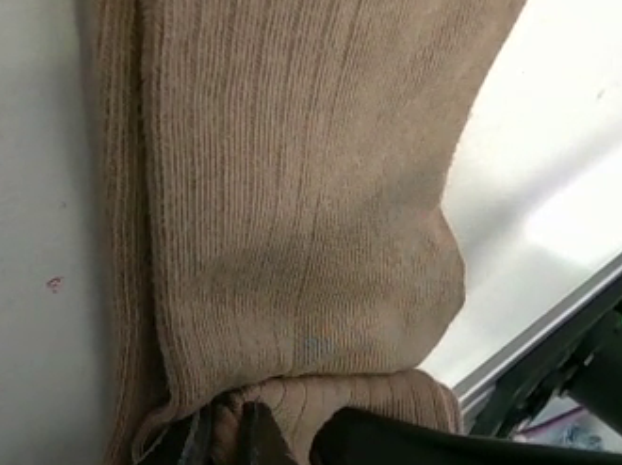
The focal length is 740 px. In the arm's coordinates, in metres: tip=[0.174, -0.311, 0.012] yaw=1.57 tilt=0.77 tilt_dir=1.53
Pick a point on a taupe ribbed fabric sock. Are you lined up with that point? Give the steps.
Taupe ribbed fabric sock: at (279, 117)
Going straight down, the gripper lands at: (203, 393)
Error right in the picture ≈ 0.016 m
Error up in the picture ≈ 0.062 m
Picture right, in the arm's axes = (cos(yaw), sin(yaw)) = (cos(1.57), sin(1.57)) = (0.001, 1.000)
Picture up, in the arm's axes = (-sin(yaw), cos(yaw)) = (-1.000, 0.001)
Move = error right × picture right + error up × picture up = 0.016 × (0.001, 1.000) + 0.062 × (-1.000, 0.001) = (-0.062, 0.016) m
Target = tip + move = (0.174, -0.311) + (-0.062, 0.016) = (0.112, -0.295) m
Length of the move = √((-0.062)² + 0.016²) = 0.064 m
Lined up (within 0.02 m)? 0.064 ≥ 0.02, so no
